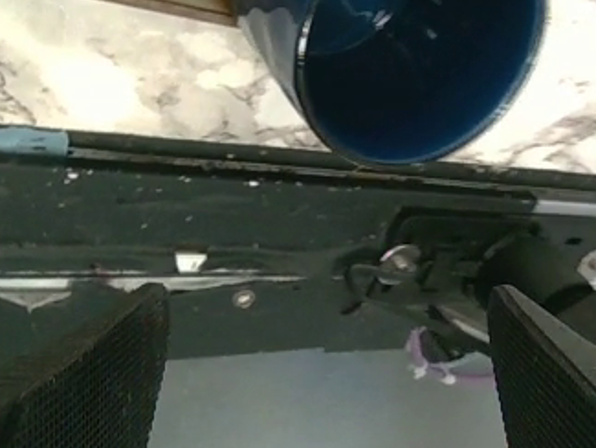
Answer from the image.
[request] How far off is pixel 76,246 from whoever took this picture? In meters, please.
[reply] 0.356 meters.
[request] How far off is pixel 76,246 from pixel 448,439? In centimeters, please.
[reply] 38.9 centimeters.
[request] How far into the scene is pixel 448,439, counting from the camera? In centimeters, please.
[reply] 61.3 centimeters.
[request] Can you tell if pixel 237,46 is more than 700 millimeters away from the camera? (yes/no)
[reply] No.
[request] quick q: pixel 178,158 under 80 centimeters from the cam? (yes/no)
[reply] Yes.
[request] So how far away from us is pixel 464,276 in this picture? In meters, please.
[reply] 0.467 meters.
